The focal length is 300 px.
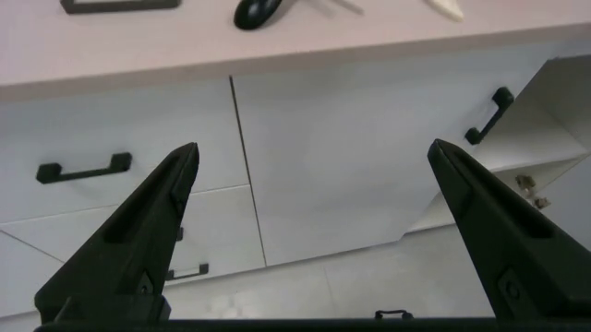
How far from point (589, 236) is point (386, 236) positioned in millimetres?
471

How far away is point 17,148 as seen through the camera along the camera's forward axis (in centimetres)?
32.2

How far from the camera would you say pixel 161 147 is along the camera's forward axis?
1.175 feet

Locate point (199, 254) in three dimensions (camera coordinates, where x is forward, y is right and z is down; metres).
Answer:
(0.647, -0.203, 0.186)

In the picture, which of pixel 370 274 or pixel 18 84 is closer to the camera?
pixel 18 84

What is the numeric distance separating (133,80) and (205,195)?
0.228 m

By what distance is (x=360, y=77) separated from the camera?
32.5 centimetres

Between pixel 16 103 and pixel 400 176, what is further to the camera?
pixel 400 176

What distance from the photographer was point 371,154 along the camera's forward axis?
45.8cm

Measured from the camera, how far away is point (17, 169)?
350 mm

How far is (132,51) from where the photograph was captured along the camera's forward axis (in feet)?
0.891

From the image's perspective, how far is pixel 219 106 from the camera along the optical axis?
1.055ft

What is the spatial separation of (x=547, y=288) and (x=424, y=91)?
1.105ft

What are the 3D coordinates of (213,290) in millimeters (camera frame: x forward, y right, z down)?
(860, -230, 351)

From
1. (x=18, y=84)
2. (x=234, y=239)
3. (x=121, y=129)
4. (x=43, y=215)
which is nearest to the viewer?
(x=18, y=84)

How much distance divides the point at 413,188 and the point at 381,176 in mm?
108

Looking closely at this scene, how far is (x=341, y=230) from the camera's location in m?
0.688

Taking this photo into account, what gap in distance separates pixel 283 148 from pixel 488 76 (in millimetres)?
273

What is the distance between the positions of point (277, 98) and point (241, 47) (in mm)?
69

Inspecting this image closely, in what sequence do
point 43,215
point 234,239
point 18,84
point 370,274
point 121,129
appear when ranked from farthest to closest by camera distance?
point 370,274 > point 234,239 > point 43,215 > point 121,129 > point 18,84

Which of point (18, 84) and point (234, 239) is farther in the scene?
point (234, 239)

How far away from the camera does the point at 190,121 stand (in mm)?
332

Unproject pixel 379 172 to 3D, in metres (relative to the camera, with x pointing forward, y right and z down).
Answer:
(0.512, 0.144, 0.007)
